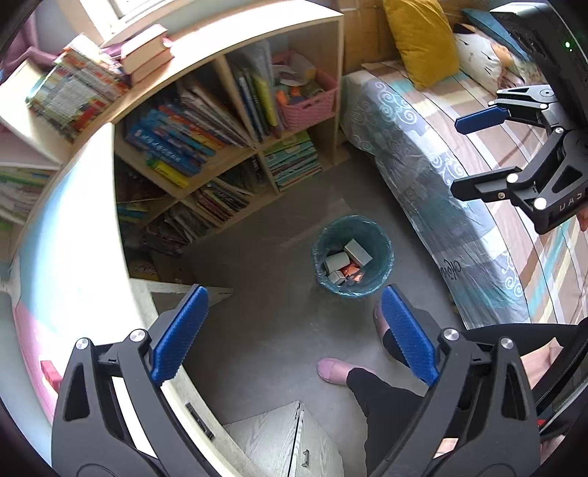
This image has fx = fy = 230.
Work out how far the wooden bookshelf seen at (257, 147) is from the camera's viewpoint.
0.646 m
Estimate how far from the lens the bed seen at (458, 172) is.
0.493 m
Can you tell how far the teal liner seen at (321, 265) is from the camera?
0.668 m
need distance the bed seen at (458, 172) to the teal liner seen at (321, 265)
0.491 m
Estimate the true distance between the spot at (310, 187) and the wooden bookshelf seen at (257, 147).
0.420 m
Give me the range from the camera to the spot at (135, 252).
0.663 m
